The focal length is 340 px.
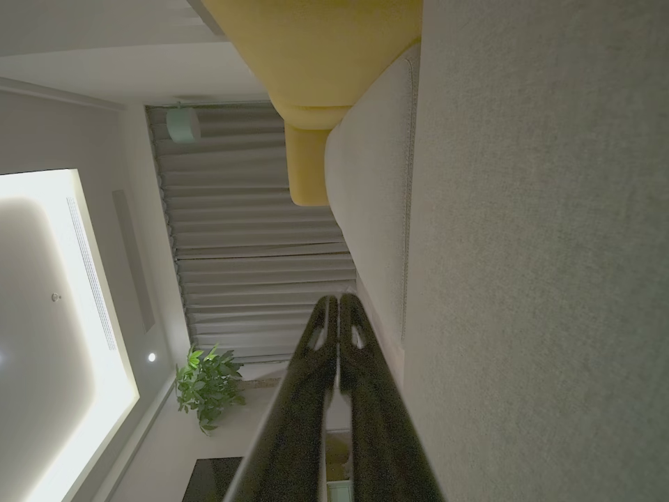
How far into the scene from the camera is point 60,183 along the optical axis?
2.59 metres

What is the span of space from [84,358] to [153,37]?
8.251ft

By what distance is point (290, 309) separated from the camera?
4.06 metres

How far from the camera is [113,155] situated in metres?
3.30

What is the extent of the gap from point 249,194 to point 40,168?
1.74 metres

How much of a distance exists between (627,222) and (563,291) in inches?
1.63

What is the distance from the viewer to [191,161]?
3605 millimetres

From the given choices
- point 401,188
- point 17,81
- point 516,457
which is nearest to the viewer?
point 516,457

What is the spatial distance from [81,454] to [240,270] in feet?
7.07

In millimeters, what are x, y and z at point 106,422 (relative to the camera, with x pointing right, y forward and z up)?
(-1985, 2848, -1494)

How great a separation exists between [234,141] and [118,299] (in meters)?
1.92

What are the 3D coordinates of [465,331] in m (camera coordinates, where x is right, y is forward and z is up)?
(0.094, 0.244, -0.058)

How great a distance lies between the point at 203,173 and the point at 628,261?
12.763 ft

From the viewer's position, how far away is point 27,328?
2.22 meters

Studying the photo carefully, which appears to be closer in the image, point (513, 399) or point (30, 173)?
point (513, 399)

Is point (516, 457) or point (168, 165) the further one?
point (168, 165)

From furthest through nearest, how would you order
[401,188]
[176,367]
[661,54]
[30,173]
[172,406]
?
[176,367]
[172,406]
[30,173]
[401,188]
[661,54]

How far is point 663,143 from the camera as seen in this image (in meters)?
0.11

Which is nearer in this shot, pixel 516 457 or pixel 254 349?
pixel 516 457

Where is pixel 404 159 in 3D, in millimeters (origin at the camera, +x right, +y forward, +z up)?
(115, 580, 150)

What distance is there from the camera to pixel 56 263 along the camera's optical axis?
252.9cm

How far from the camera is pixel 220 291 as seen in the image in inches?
155.89

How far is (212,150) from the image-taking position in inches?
141.06
